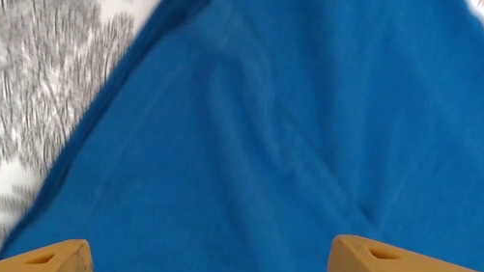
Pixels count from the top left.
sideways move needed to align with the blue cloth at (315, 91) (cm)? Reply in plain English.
Best guess: 5.8 centimeters right.

